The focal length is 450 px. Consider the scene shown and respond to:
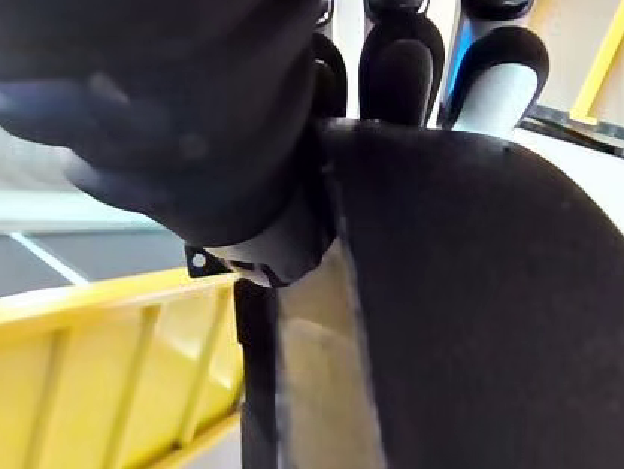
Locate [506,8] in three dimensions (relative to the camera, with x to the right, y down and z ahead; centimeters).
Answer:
(4.6, -5.4, 10.7)

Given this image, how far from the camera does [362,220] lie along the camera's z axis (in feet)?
0.215

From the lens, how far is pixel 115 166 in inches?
2.45

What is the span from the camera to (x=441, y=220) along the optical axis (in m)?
0.065

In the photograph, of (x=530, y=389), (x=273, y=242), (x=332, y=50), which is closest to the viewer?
(x=530, y=389)

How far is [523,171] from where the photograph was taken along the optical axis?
6.9 centimetres

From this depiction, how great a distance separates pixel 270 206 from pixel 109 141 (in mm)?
30

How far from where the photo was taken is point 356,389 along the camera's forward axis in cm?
7.2

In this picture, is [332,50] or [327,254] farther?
[332,50]

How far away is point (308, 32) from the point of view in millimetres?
63

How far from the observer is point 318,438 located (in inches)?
3.87

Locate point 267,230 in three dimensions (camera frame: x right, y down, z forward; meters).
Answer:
(-0.008, -0.001, 0.086)

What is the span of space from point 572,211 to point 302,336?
5.9 centimetres

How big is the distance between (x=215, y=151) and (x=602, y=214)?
59 millimetres

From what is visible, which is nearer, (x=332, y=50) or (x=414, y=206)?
(x=414, y=206)

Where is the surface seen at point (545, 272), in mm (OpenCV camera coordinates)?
(31, 5, 61)

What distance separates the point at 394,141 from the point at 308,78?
1.8 centimetres

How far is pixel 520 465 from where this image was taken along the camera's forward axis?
0.049 meters

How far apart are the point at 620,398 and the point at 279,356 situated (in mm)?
78

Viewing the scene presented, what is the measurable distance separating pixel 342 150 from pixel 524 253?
0.033 meters

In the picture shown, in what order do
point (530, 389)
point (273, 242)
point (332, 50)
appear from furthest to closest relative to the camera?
1. point (332, 50)
2. point (273, 242)
3. point (530, 389)

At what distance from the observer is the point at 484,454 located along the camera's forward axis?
0.161 feet

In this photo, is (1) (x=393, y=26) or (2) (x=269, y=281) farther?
(1) (x=393, y=26)
